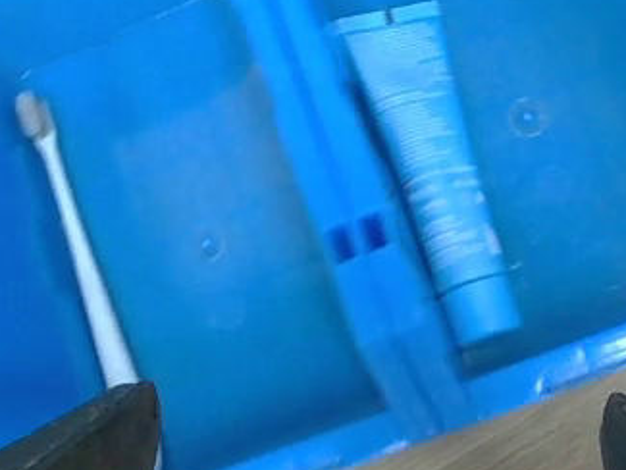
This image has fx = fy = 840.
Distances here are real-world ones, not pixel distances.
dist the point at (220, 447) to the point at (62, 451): 26.2 cm
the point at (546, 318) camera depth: 34.2 cm
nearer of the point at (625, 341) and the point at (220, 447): the point at (625, 341)
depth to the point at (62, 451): 11.0 cm
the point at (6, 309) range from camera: 33.1 cm
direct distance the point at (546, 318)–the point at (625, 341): 5.8 cm
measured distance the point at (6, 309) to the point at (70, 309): 5.0 cm
